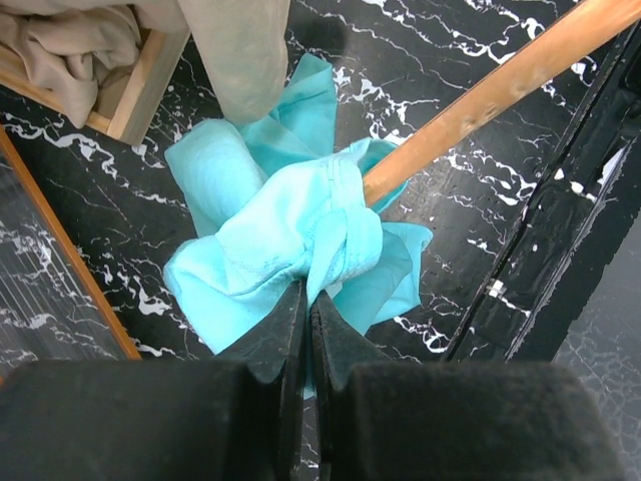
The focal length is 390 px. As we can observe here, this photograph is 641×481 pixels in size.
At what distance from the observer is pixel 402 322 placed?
0.490 metres

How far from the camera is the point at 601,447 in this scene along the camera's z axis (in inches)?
1.16

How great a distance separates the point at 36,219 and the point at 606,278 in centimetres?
70.8

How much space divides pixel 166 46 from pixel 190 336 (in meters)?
0.331

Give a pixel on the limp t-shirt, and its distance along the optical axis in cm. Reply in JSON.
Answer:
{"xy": [271, 230], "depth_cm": 14.1}

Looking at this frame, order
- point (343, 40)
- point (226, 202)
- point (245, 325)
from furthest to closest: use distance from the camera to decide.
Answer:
point (343, 40)
point (226, 202)
point (245, 325)

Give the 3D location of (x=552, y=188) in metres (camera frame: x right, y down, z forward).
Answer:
(0.297, -0.067, 0.483)

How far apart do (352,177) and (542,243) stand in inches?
17.22

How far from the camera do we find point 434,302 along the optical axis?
489mm

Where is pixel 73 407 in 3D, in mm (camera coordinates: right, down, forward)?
(-19, 13, 31)

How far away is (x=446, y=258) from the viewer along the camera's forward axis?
485mm

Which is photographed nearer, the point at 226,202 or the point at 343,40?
the point at 226,202

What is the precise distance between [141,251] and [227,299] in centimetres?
36.2

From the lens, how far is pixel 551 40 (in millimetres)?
98

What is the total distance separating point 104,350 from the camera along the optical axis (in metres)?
0.480

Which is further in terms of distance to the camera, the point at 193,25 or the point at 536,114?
the point at 536,114

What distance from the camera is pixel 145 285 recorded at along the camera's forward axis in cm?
47.7

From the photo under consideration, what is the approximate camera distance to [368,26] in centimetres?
45.7
